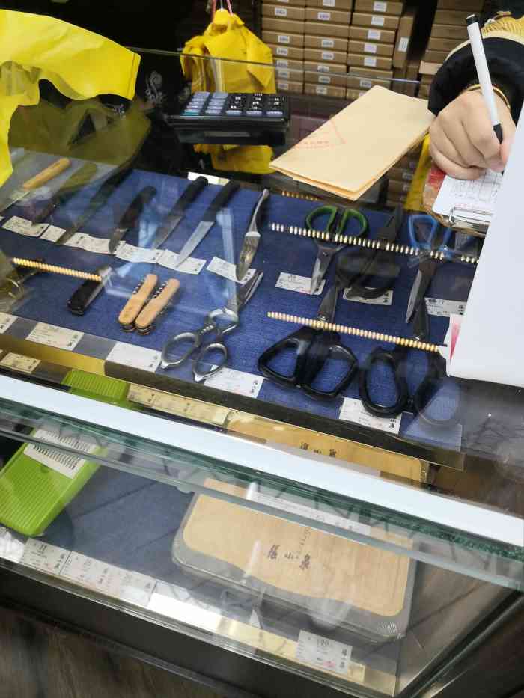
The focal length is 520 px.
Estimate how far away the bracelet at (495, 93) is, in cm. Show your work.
Edge pixels: (465, 89), (511, 107)
Real span ≈ 4.8 cm
Span in pixels = √((511 - 465)² + (107 - 89)²) = 49 px
Distance from the camera = focal length · real span / span in pixels = 520 · 4.8 / 49 = 50.9 cm
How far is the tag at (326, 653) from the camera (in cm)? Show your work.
Edge pixels: (296, 644), (351, 662)
Real span ≈ 8.5 cm
Span in pixels = √((351 - 296)² + (662 - 644)²) = 58 px
Distance from the camera = focal length · real span / span in pixels = 520 · 8.5 / 58 = 76.2 cm
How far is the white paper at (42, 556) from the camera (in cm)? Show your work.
Edge pixels: (23, 550), (64, 564)
Real span ≈ 7.3 cm
Span in pixels = √((64 - 23)² + (564 - 550)²) = 43 px
Distance from the camera = focal length · real span / span in pixels = 520 · 7.3 / 43 = 88.3 cm
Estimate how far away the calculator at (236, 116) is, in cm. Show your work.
Edge pixels: (168, 117), (288, 121)
Real span ≈ 13.5 cm
Span in pixels = √((288 - 168)² + (121 - 117)²) = 120 px
Distance from the camera = focal length · real span / span in pixels = 520 · 13.5 / 120 = 58.5 cm
